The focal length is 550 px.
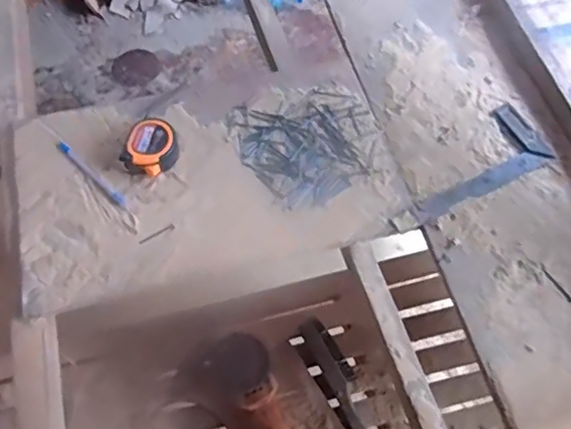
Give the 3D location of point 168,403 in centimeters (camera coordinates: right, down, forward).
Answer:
(-20.9, 33.6, 96.6)

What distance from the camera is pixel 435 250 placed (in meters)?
0.715

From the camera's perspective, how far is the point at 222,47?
189.5 cm

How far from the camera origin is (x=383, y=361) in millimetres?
987

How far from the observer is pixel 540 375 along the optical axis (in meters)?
0.641

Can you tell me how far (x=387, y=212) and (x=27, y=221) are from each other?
1.559 feet

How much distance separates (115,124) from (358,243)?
1.285ft

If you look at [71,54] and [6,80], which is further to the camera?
[71,54]

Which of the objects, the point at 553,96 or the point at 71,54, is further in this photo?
the point at 71,54

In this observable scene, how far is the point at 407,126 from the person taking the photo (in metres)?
0.814

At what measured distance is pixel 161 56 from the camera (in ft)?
6.253

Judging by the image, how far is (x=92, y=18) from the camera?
192.9 cm

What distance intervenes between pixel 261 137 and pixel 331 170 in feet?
0.367

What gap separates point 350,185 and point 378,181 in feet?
0.137

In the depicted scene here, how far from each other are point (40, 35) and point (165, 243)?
4.812ft

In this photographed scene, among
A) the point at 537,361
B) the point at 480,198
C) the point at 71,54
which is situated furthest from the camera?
the point at 71,54

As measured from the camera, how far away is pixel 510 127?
788 millimetres

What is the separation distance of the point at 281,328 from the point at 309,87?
443mm

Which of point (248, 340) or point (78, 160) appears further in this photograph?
point (248, 340)

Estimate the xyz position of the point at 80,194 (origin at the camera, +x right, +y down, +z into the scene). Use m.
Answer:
(-0.278, -0.027, 0.724)

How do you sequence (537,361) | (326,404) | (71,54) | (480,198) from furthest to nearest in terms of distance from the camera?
(71,54) > (326,404) > (480,198) > (537,361)

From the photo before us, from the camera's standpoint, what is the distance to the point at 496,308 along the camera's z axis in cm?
68.5

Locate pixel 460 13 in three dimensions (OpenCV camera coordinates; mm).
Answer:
(283, -327, 903)
